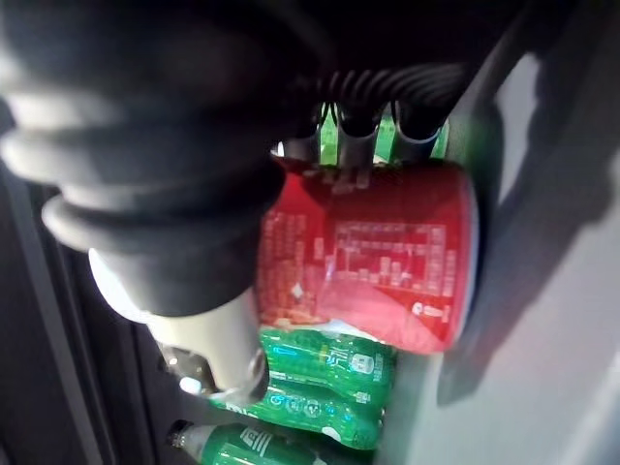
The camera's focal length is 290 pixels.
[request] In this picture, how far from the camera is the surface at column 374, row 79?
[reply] 7.0cm.
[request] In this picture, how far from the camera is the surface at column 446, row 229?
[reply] 8.3cm.
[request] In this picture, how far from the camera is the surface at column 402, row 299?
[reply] 8.6cm.
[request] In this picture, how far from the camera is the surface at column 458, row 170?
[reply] 9.0cm.
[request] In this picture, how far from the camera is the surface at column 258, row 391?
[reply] 9.1cm.
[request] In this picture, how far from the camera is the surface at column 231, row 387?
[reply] 8.4cm.
